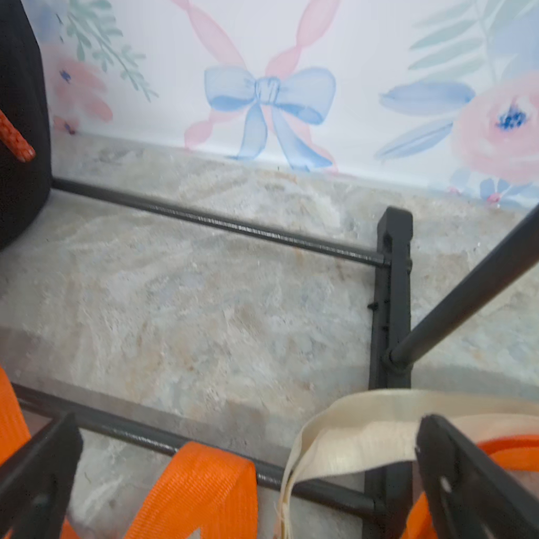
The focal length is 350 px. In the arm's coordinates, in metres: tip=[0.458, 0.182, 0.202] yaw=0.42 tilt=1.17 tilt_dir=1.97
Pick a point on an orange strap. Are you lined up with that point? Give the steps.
Orange strap: pixel (201, 495)
Going straight down, the gripper lands at: (244, 503)
Error right in the image ≈ -0.026 m
Error up in the image ≈ 0.002 m
Image right, in the arm's axes = (cos(yaw), sin(yaw)) = (cos(0.42), sin(0.42)) = (0.913, 0.408)
Image up, in the arm's axes = (-sin(yaw), cos(yaw)) = (-0.408, 0.913)
Move = error right × image right + error up × image up = -0.026 × (0.913, 0.408) + 0.002 × (-0.408, 0.913) = (-0.025, -0.009) m
Goal = tip + move = (0.458, 0.182) + (-0.025, -0.009) = (0.433, 0.173) m
Length of the move = √((-0.025)² + (-0.009)²) = 0.027 m
Lined up (within 0.02 m)? 0.027 ≥ 0.02, so no
